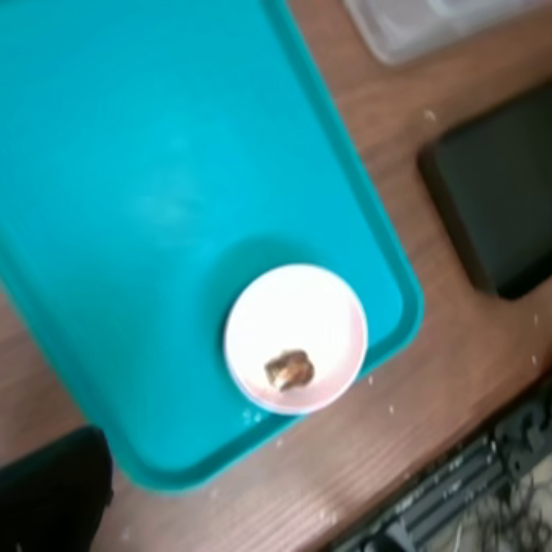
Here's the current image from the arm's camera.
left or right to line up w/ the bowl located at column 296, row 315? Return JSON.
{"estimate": "left"}
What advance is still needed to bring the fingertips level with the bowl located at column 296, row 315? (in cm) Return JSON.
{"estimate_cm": 30.9}
